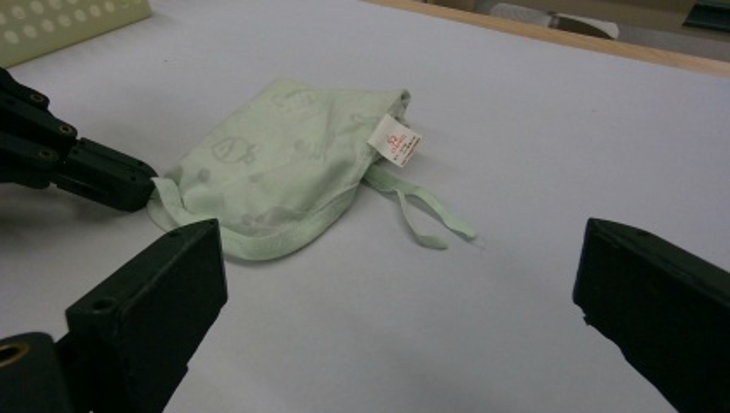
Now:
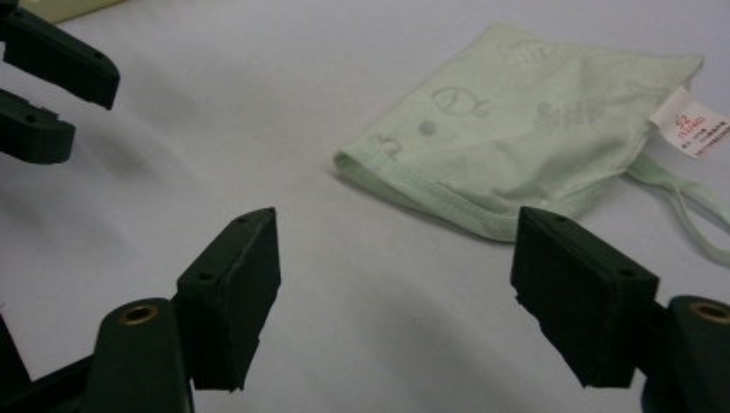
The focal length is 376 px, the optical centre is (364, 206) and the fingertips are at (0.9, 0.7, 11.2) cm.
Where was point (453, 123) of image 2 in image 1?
[226, 168]
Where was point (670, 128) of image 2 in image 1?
[384, 146]
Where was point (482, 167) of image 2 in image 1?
[243, 201]
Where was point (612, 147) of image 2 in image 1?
[344, 167]
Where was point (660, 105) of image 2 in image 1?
[374, 130]
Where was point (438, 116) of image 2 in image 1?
[213, 164]
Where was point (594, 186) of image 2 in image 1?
[335, 201]
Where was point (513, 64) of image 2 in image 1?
[286, 111]
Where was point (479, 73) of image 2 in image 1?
[254, 121]
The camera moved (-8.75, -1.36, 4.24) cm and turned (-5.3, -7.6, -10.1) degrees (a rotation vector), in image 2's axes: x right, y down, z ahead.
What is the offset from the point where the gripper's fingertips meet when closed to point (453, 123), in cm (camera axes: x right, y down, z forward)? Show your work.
Match in image 1: (226, 168)
Lens distortion: small
With the camera's turn undone = (226, 168) rotated by (5.3, 7.6, 10.1) degrees = (290, 116)
Parallax in x = 290 - 453 = -163 px
Pixels from centre = 290 - 364 = -74 px
Depth = (focal length * move right - pixels from centre * move ahead) / parallax = (376 * (-8.75) - (-74) * 4.24) / (-163) = (-3290 - (-313.76)) / (-163) = -2976.24 / (-163) = 18.3 cm
Right of the camera = (x - centre x) * depth / focal length = (453 - 364) * 18.3 / 376 = 4.3 cm
Down from the camera = (y - centre y) * depth / focal length = (123 - 206) * 18.3 / 376 = -4.0 cm
Offset = (right, down, depth) - fingertips = (4.3, -4.0, 18.3) - (0.9, 0.7, 11.2) = (3.4, -4.7, 7.1) cm
Between the fingers? no
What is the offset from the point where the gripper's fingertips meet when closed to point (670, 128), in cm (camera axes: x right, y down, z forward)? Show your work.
Match in image 1: (384, 146)
Lens distortion: small
With the camera's turn undone = (384, 146) rotated by (5.3, 7.6, 10.1) degrees = (449, 118)
Parallax in x = 449 - 670 = -221 px
Pixels from centre = 449 - 364 = 85 px
Depth = (focal length * move right - pixels from centre * move ahead) / parallax = (376 * (-8.75) - 85 * 4.24) / (-221) = (-3290 - 360.4) / (-221) = -3650.4 / (-221) = 16.5 cm
Right of the camera ≈ 13.6 cm
Down from the camera ≈ -3.5 cm
Offset = (right, down, depth) - fingertips = (13.6, -3.5, 16.5) - (0.9, 0.7, 11.2) = (12.7, -4.2, 5.3) cm
Between the fingers? no
